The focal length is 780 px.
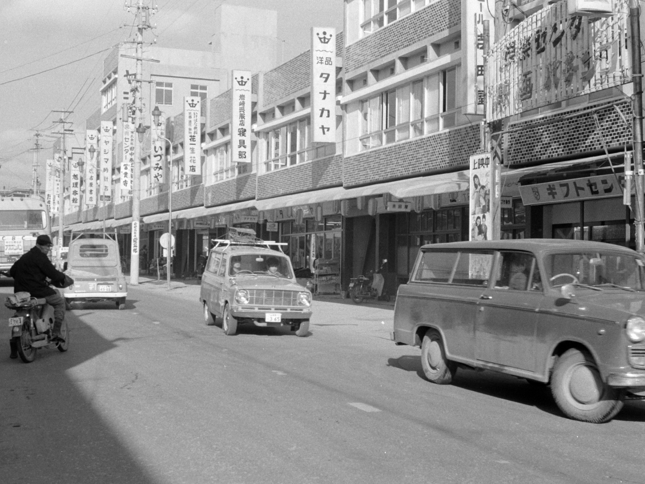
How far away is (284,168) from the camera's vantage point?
32776mm

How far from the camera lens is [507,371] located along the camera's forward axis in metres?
9.08

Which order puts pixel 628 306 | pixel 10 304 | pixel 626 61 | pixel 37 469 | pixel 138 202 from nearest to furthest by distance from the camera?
1. pixel 37 469
2. pixel 628 306
3. pixel 10 304
4. pixel 626 61
5. pixel 138 202

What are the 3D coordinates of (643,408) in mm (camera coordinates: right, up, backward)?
(3793, -1962, -9262)

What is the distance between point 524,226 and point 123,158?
3640 cm

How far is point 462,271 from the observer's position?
10.2 m

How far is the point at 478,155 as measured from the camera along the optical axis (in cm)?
1635

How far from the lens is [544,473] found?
608 centimetres

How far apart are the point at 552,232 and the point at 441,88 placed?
5641 millimetres

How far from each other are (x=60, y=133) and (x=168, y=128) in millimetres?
28839

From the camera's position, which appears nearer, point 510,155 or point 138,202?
point 510,155

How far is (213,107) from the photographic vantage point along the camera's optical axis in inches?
1660

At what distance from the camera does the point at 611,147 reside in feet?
50.7

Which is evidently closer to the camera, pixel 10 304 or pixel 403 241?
pixel 10 304

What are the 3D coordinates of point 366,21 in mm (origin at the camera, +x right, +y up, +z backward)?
(1525, 7606, -27005)

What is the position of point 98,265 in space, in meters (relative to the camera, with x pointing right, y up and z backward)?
(-6.46, -0.66, -22.54)

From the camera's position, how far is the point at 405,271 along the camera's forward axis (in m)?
27.0

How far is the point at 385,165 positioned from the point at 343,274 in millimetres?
6091

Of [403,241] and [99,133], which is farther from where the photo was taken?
[99,133]

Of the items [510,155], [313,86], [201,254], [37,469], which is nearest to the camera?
[37,469]

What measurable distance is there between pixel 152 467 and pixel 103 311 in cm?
1693

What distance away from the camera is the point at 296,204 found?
26.9m

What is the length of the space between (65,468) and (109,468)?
354 millimetres
